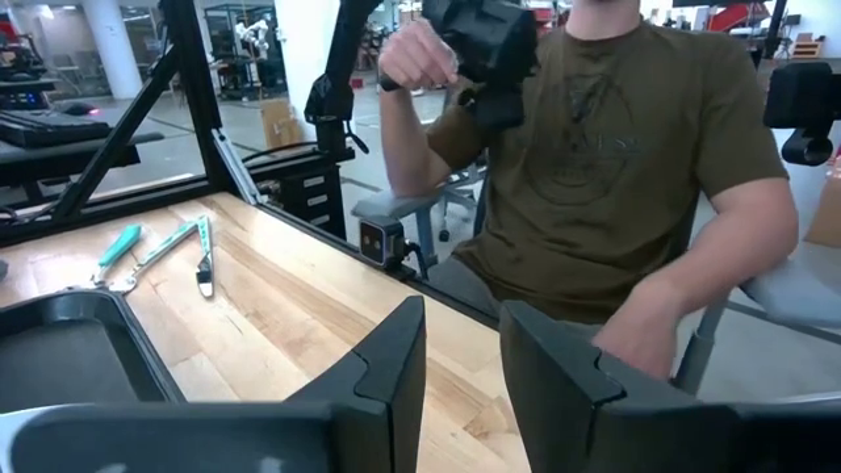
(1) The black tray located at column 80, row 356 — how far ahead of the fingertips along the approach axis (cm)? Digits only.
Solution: 19.2
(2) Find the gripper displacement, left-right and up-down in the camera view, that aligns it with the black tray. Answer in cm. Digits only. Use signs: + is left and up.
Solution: (+29.0, -15.0)
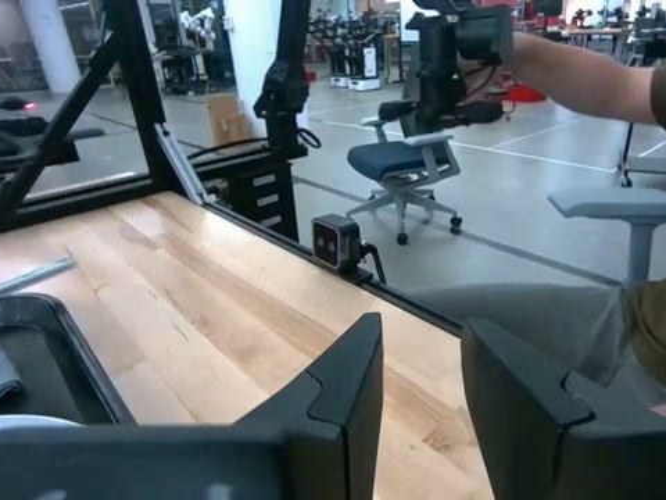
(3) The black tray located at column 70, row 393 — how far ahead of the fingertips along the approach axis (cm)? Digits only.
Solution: 16.2
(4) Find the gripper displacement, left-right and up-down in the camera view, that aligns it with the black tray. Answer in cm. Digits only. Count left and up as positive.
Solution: (+22.9, -14.3)
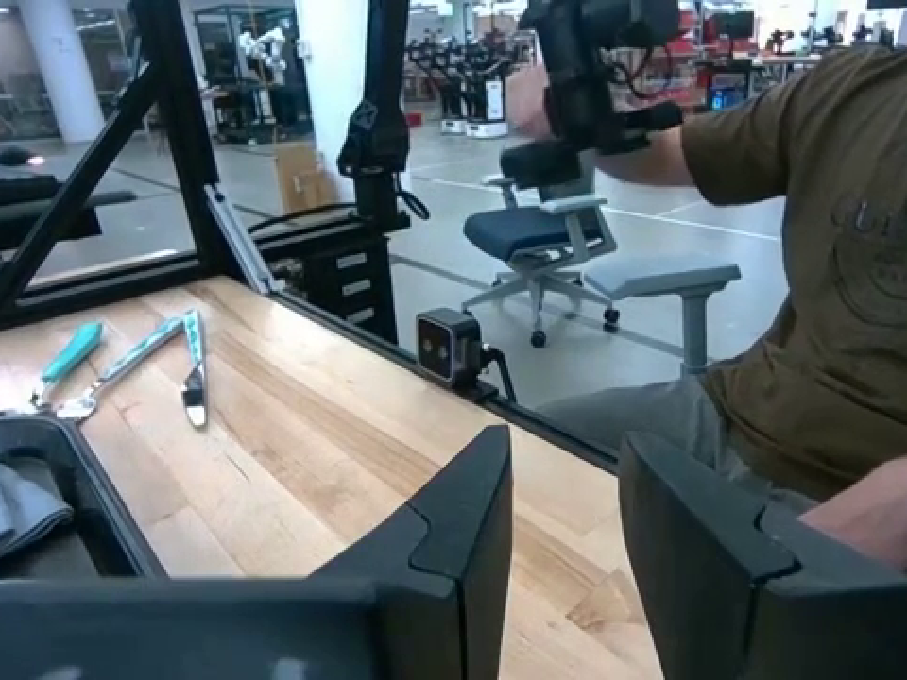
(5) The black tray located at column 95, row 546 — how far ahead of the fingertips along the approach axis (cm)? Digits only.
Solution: 16.4
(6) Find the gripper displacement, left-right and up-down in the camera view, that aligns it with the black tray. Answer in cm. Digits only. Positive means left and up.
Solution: (+22.7, -15.2)
